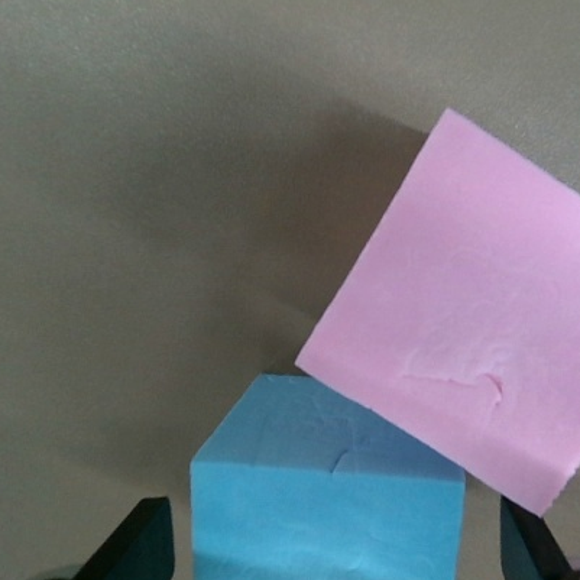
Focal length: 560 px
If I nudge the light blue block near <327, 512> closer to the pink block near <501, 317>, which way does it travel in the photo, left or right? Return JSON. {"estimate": "right"}
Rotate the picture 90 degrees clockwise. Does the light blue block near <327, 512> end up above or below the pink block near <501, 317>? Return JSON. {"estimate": "above"}
